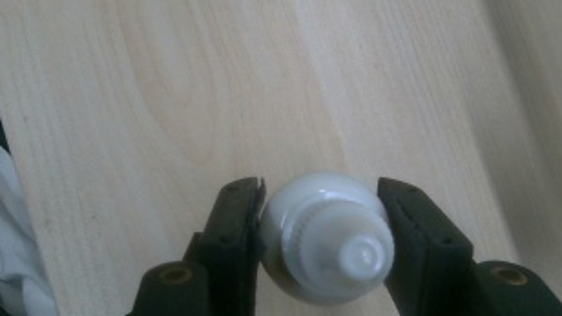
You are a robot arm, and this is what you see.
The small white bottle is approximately 27 millimeters in width.
